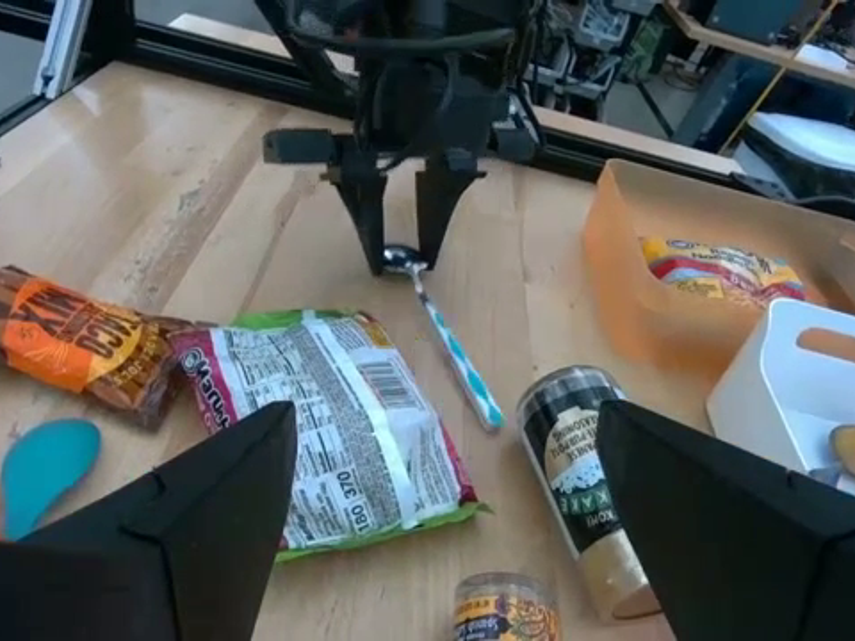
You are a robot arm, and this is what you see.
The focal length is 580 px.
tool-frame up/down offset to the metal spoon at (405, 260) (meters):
down by 0.05
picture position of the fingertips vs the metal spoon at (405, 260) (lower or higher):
lower
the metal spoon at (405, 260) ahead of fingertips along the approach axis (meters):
0.30
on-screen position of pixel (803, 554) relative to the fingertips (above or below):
below
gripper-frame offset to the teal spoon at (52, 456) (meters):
left by 0.16, then down by 0.09, then forward by 0.12
